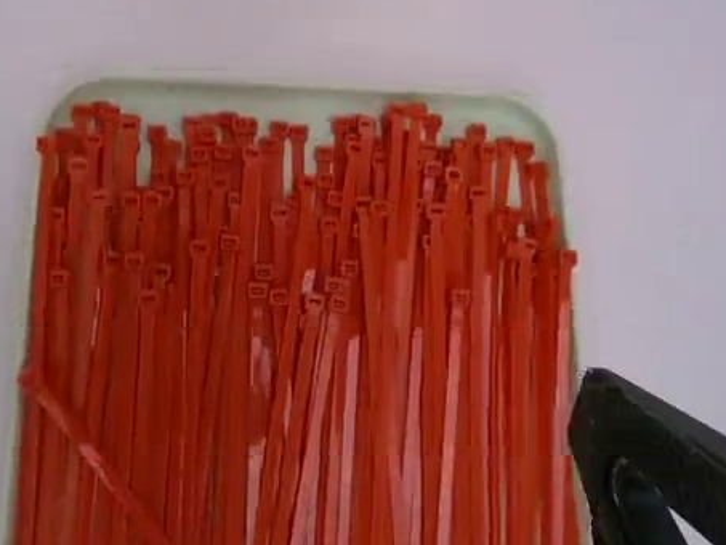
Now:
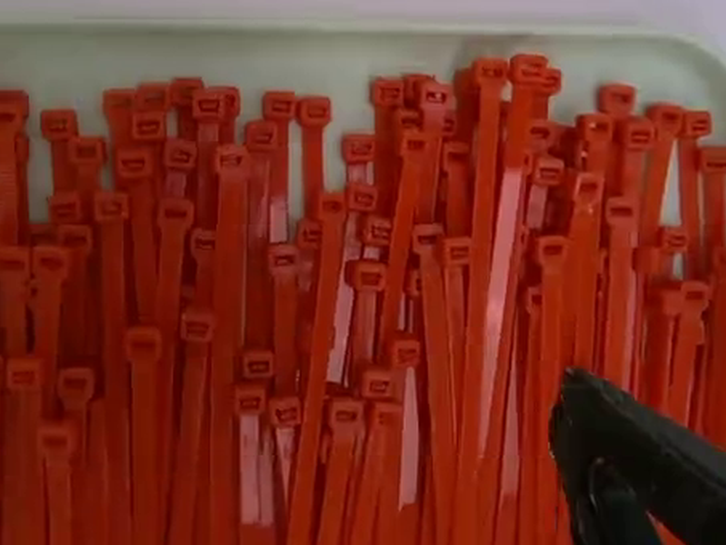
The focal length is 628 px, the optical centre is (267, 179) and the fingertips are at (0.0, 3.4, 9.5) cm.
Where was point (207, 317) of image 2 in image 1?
[235, 237]
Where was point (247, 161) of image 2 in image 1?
[261, 157]
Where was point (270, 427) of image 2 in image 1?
[269, 307]
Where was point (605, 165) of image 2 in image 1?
[466, 165]
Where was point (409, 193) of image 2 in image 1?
[352, 179]
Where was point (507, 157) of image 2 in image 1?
[407, 160]
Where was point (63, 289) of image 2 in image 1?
[157, 216]
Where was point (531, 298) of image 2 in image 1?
[425, 240]
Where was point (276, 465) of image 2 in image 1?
[272, 329]
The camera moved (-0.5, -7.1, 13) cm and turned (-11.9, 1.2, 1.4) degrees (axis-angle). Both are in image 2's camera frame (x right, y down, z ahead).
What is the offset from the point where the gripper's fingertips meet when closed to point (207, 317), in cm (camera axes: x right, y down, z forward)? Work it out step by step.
In image 1: (235, 237)
Lens distortion: small
With the camera's turn undone = (235, 237) rotated by (11.9, -1.2, -1.4) degrees = (221, 107)
Disparity in y = 107 - 317 = -210 px
Pixels from centre = 107 - 179 = -72 px
Depth = (focal length × move down - pixels from centre × move ahead) / disparity = (628 × (-7.1) - (-72) × 13) / (-210) = (-4458.8 - (-936)) / (-210) = -3522.8 / (-210) = 16.8 cm
Right of the camera = (x - centre x) × depth / focal length = (207 - 267) × 16.8 / 628 = -1.6 cm
Down from the camera = (y - centre y) × depth / focal length = (317 - 179) × 16.8 / 628 = 3.7 cm
From the fingertips = (right, down, depth) - fingertips = (-1.6, 3.7, 16.8) - (0.0, 3.4, 9.5) = (-1.6, 0.3, 7.3) cm
Would the fingertips close on that exact spot? no
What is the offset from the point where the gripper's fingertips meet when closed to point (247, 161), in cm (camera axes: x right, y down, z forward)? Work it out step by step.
In image 1: (261, 157)
Lens distortion: small
With the camera's turn undone = (261, 157) rotated by (11.9, -1.2, -1.4) degrees = (245, 24)
Disparity in y = 24 - 161 = -137 px
Pixels from centre = 24 - 179 = -155 px
Depth = (focal length × move down - pixels from centre × move ahead) / disparity = (628 × (-7.1) - (-155) × 13) / (-137) = (-4458.8 - (-2015)) / (-137) = -2443.8 / (-137) = 17.8 cm
Right of the camera = (x - centre x) × depth / focal length = (247 - 267) × 17.8 / 628 = -0.6 cm
Down from the camera = (y - centre y) × depth / focal length = (161 - 179) × 17.8 / 628 = -0.5 cm
From the fingertips = (right, down, depth) - fingertips = (-0.6, -0.5, 17.8) - (0.0, 3.4, 9.5) = (-0.6, -3.9, 8.3) cm
Would the fingertips close on that exact spot? no
